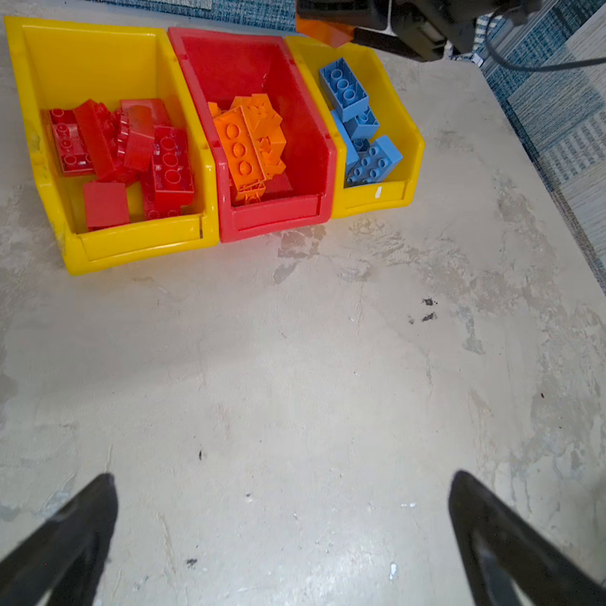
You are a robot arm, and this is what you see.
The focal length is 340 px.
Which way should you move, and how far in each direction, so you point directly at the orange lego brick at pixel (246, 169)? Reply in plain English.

The in-plane displacement between the gripper axis and the orange lego brick at pixel (246, 169) amounts to 1.4 inches to the left and 1.6 inches up.

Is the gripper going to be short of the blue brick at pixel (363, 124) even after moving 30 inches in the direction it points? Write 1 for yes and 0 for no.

0

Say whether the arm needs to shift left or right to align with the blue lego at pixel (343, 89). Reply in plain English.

The side of the gripper that the blue lego at pixel (343, 89) is on is the right.

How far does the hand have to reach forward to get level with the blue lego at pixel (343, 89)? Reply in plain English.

The forward offset of the blue lego at pixel (343, 89) from the gripper's fingertips along the approach axis is 14.7 inches.

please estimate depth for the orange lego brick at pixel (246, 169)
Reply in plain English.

Seen from the camera, the orange lego brick at pixel (246, 169) lies at a depth of 12.6 inches.

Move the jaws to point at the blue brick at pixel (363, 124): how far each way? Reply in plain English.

Aligning the claw with the blue brick at pixel (363, 124) in the gripper's own frame takes 3.6 inches to the right and 2.9 inches up.

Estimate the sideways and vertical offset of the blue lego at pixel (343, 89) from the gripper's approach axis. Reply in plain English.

Aligning the claw with the blue lego at pixel (343, 89) in gripper coordinates takes 2.6 inches to the right and 4.3 inches up.

